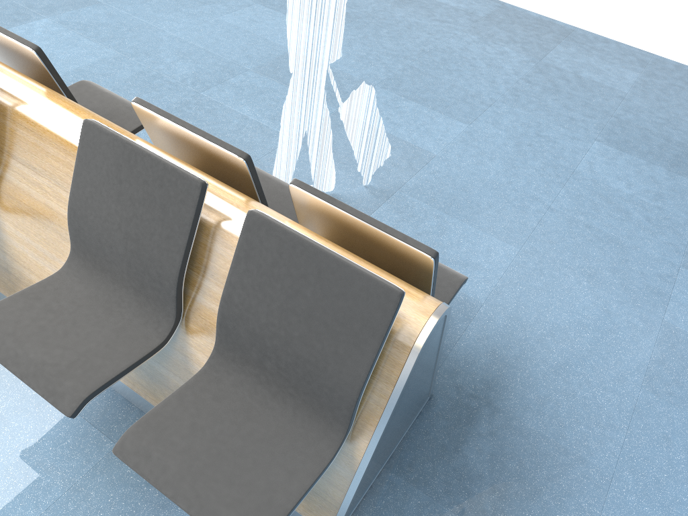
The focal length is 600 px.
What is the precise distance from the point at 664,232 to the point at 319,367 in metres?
2.62

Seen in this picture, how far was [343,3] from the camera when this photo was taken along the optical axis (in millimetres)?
2506

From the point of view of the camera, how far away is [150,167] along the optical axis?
1747 millimetres

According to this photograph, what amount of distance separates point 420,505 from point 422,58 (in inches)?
142

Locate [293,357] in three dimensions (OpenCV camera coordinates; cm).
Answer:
(-14, 28, 166)

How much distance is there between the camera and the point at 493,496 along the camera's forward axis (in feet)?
6.78

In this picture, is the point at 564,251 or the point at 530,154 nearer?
the point at 564,251

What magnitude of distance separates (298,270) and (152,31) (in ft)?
11.5

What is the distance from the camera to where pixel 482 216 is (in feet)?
10.7

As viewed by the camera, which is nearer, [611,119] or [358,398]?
[358,398]

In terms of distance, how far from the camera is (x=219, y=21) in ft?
15.3

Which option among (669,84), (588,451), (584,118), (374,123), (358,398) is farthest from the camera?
(669,84)

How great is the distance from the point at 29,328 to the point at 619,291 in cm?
259

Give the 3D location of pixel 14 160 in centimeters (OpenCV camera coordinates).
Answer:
(-118, -35, 213)

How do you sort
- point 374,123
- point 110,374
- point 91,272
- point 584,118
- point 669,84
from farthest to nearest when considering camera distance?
point 669,84 → point 584,118 → point 374,123 → point 91,272 → point 110,374

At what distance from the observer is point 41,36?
13.4 feet

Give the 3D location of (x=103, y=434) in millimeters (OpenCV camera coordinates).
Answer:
(-822, 604, 2040)

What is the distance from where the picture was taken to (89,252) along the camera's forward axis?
6.54 feet

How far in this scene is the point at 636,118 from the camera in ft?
14.5

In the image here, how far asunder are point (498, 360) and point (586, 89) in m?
3.03

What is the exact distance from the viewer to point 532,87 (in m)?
4.55

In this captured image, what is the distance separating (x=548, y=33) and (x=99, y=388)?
16.8 feet

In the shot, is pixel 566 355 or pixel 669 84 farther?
pixel 669 84
